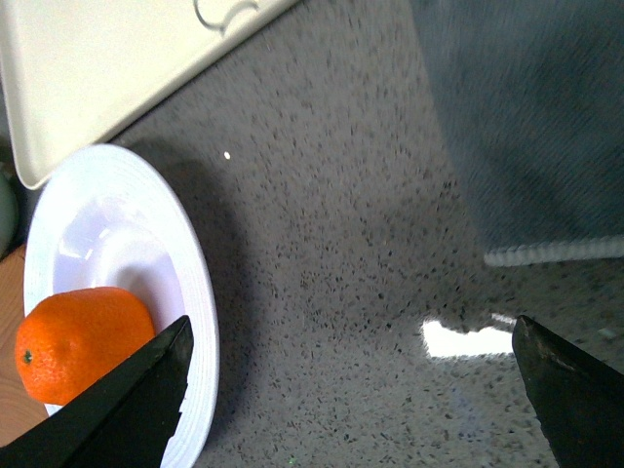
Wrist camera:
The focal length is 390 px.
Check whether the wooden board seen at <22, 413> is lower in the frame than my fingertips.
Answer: Yes.
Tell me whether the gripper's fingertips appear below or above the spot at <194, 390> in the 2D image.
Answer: In the 2D image, the gripper's fingertips are above the spot at <194, 390>.
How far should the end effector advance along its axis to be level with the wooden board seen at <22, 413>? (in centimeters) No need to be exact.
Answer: 16 cm ahead.
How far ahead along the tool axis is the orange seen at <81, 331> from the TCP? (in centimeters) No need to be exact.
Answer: The orange seen at <81, 331>: 8 cm.
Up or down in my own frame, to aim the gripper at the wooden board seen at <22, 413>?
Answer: It's down.
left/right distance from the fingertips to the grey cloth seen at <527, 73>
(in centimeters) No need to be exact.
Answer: Something like 6 cm to the right.
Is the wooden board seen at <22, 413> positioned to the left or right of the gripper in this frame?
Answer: Left!
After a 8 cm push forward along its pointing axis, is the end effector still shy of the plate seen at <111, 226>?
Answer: yes
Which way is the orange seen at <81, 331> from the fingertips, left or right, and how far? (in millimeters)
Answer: 138 mm to the left or so.
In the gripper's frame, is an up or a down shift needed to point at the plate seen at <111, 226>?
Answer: Move down.
